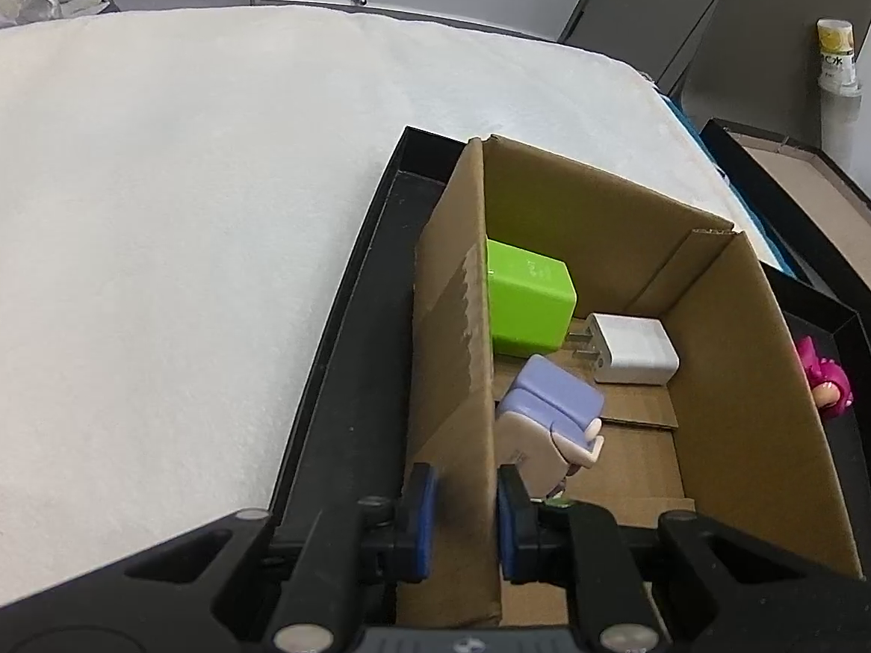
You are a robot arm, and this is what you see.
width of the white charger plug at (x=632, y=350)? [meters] 0.036 meters
